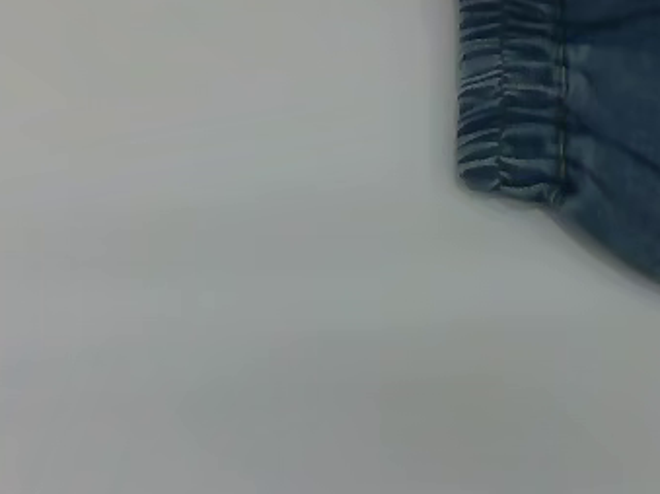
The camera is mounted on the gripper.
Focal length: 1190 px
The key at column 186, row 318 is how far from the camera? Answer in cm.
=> I'd need a view that shows the key, and this one doesn't.
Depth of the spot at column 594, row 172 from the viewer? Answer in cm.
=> about 44.3 centimeters
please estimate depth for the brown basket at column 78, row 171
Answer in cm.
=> I don't see the brown basket anywhere in the frame.
